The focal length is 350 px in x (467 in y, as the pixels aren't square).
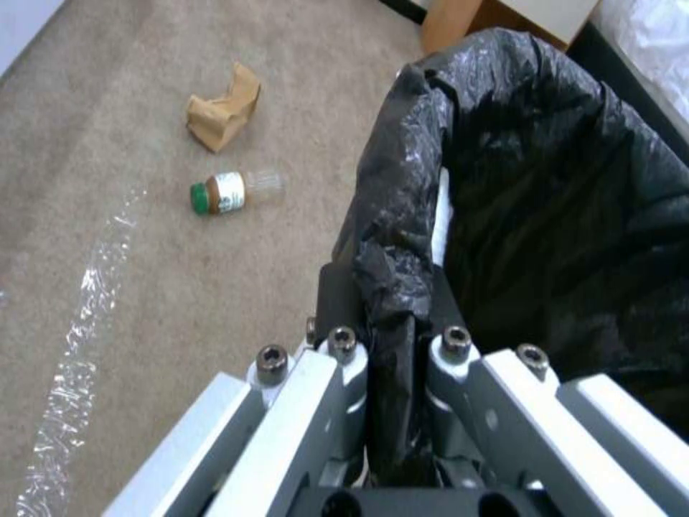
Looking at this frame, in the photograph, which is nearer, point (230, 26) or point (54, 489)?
point (54, 489)

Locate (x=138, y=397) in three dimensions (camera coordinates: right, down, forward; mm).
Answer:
(-281, 142, 469)

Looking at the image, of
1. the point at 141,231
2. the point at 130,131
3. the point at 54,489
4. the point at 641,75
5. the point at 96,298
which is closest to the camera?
the point at 54,489

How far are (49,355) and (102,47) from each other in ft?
1.712

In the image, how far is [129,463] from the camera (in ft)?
1.420

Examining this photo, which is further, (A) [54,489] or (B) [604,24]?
(B) [604,24]

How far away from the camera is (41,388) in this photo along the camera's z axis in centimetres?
43.1

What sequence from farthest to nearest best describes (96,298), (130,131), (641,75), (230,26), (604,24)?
1. (604,24)
2. (641,75)
3. (230,26)
4. (130,131)
5. (96,298)

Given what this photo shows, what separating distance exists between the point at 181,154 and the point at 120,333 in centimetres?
30.0

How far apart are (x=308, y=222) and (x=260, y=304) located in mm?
187

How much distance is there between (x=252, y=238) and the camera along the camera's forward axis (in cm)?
66.3

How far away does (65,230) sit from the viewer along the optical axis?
1.735ft

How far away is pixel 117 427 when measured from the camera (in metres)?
0.444

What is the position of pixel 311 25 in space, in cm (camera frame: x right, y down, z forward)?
(-10.8, -56.2, 112.6)

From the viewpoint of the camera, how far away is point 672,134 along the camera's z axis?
1.025m

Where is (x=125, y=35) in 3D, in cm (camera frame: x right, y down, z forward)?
(-48.7, -36.9, 76.7)

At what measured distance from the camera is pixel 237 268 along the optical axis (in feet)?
2.037

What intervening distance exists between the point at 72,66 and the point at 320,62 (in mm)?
611

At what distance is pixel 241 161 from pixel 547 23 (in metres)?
1.102

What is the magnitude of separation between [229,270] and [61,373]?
252mm

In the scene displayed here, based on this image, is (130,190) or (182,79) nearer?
(130,190)

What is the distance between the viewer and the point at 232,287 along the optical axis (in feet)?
1.964

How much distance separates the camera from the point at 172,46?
32.04 inches
